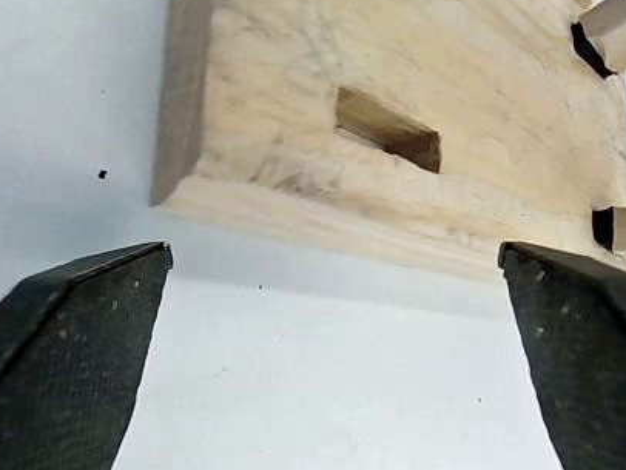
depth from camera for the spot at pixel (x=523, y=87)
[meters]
Around 0.165 meters
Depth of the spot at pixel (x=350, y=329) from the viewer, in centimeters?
Around 13.2 centimeters
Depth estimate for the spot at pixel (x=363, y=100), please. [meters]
Around 0.112 meters
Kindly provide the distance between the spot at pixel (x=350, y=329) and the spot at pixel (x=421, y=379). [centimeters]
Around 3.3 centimeters
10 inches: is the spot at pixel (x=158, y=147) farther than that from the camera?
No
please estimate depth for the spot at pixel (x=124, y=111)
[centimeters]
Around 10.3 centimeters
